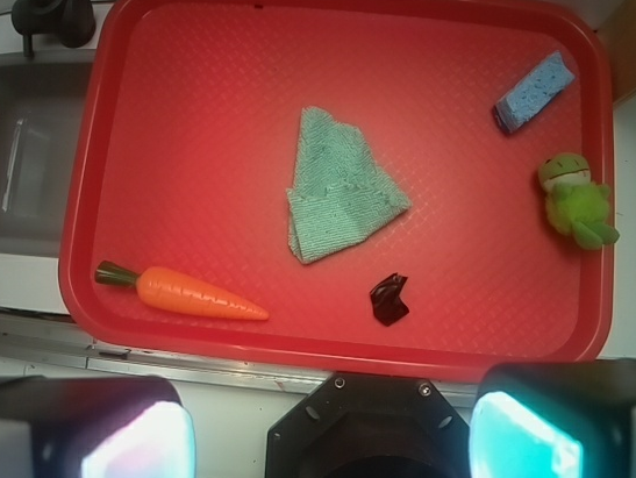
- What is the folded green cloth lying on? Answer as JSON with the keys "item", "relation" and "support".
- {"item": "folded green cloth", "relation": "on", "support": "red tray"}
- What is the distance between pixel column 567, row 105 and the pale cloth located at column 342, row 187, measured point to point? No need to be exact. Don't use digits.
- twenty centimetres
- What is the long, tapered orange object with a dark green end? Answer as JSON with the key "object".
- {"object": "toy carrot"}
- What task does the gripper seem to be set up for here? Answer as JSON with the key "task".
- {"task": "picking up or sorting assorted small items"}
